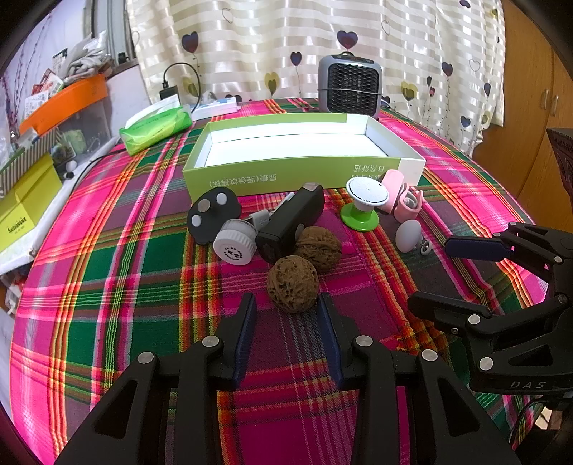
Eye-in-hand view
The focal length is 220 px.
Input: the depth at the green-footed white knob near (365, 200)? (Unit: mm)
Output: 145 millimetres.
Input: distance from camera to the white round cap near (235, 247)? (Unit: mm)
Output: 133 millimetres.
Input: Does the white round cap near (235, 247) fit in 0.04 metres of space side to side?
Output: Yep.
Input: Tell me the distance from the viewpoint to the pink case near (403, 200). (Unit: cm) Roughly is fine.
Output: 17 centimetres.
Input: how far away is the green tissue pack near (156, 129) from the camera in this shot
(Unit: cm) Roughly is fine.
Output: 31 centimetres.
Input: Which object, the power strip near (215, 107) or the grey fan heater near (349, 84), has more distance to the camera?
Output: The power strip.
